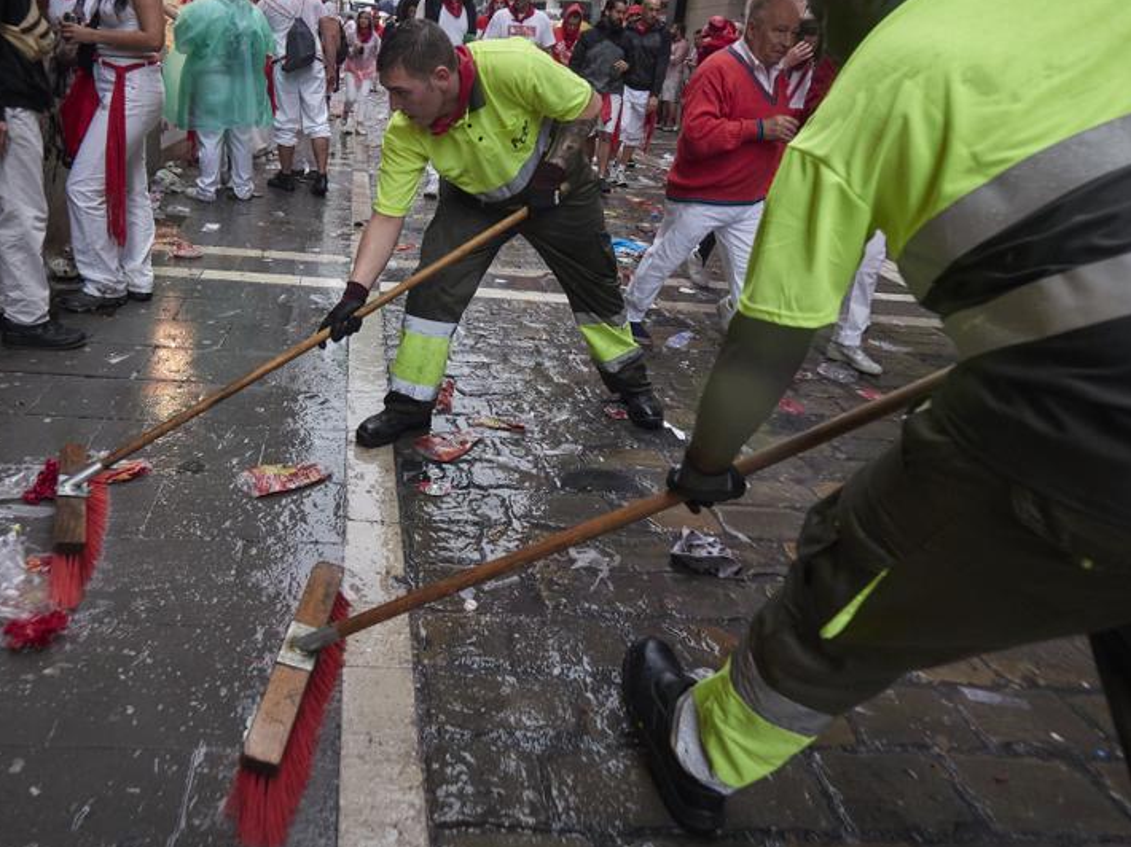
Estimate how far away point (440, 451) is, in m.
3.762
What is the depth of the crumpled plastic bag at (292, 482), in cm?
335.9
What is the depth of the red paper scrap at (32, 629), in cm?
236.9
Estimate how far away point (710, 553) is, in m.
3.045
